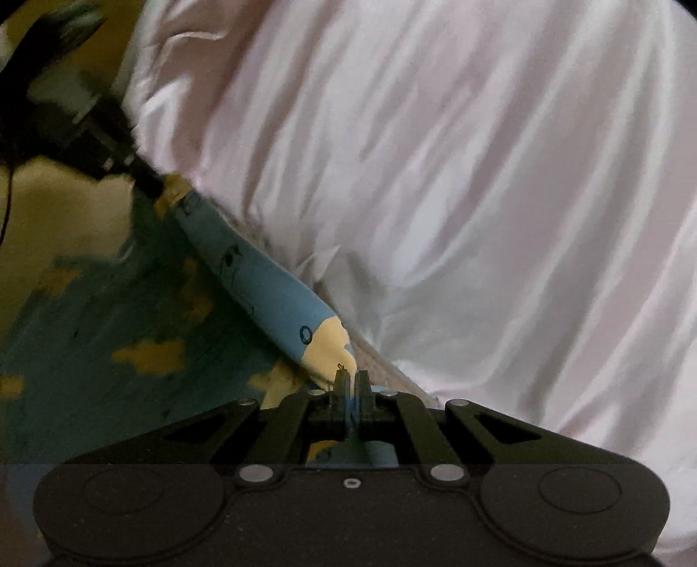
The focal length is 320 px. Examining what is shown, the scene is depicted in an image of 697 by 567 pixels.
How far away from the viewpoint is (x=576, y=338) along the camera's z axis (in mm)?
261

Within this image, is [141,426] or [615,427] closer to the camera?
[141,426]

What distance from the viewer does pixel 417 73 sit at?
1.073ft

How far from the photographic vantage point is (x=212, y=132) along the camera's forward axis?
46.2 centimetres

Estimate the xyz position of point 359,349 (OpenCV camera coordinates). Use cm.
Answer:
(0.6, 5.7, 37.7)

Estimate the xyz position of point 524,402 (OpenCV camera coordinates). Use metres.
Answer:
(0.182, 0.109, 0.302)

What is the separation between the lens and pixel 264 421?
82mm

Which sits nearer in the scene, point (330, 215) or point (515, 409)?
point (515, 409)

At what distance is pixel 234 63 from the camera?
1.336 ft

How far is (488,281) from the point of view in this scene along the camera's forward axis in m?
0.304

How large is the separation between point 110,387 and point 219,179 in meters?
0.367

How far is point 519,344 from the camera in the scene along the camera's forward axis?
0.305 m

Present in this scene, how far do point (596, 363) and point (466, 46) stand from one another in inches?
14.57

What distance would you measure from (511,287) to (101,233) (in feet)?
1.548

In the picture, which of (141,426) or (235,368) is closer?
(141,426)

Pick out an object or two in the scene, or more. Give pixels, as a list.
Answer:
- pants [262, 283]

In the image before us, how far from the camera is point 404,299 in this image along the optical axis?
1.170 ft

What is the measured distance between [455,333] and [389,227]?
0.445 ft
